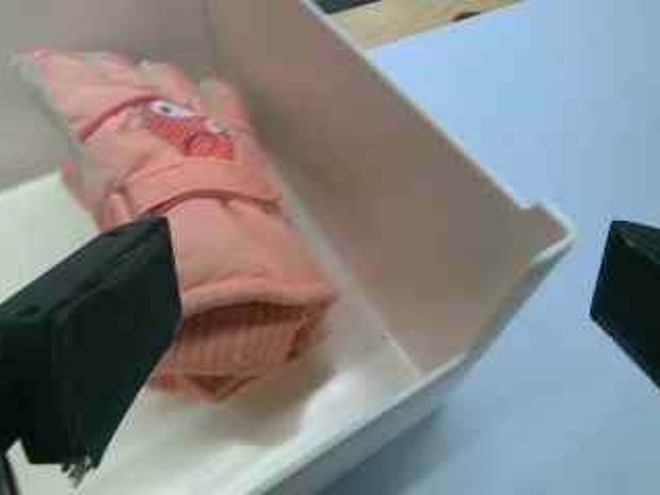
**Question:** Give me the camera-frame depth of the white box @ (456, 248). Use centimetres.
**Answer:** 15.5 cm

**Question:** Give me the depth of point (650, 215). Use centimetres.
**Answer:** 29.9 cm

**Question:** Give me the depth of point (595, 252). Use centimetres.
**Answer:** 28.0 cm

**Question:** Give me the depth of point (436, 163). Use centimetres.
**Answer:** 14.6 cm

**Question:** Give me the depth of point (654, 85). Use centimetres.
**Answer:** 38.3 cm

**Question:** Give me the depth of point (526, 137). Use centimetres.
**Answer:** 34.0 cm

